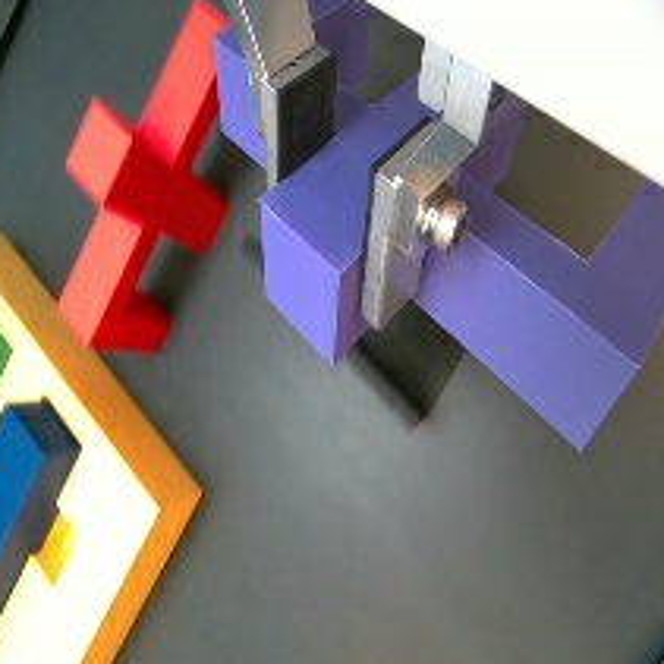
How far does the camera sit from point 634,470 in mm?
262

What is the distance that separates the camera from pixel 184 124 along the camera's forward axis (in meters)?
0.267

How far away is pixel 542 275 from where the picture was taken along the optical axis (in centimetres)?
14.0

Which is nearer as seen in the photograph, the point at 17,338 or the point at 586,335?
the point at 586,335

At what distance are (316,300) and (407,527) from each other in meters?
0.178

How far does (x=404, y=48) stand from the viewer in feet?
1.004

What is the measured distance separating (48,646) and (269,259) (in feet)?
0.864

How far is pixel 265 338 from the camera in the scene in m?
0.321

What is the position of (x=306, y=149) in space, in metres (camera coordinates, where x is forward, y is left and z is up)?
(0.156, 0.008, 0.043)

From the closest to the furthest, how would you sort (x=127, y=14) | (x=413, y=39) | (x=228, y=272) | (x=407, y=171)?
(x=407, y=171)
(x=413, y=39)
(x=228, y=272)
(x=127, y=14)

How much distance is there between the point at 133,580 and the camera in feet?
0.966

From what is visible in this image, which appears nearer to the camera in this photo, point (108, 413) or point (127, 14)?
point (108, 413)

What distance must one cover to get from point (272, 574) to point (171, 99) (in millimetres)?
223

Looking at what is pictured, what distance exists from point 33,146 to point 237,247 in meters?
0.195

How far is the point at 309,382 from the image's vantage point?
31.1cm

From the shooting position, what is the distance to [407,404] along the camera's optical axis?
247 millimetres

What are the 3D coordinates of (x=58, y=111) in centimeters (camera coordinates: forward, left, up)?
(37.7, 21.5, 13.0)

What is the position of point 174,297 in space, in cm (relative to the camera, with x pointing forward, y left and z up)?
(34.1, 11.0, 1.8)

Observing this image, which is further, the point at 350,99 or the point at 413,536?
the point at 413,536

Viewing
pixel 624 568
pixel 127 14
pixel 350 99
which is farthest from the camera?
pixel 127 14

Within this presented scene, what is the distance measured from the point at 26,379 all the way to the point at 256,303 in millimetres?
152

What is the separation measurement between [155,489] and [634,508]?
0.264 m

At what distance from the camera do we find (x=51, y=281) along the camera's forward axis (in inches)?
14.57
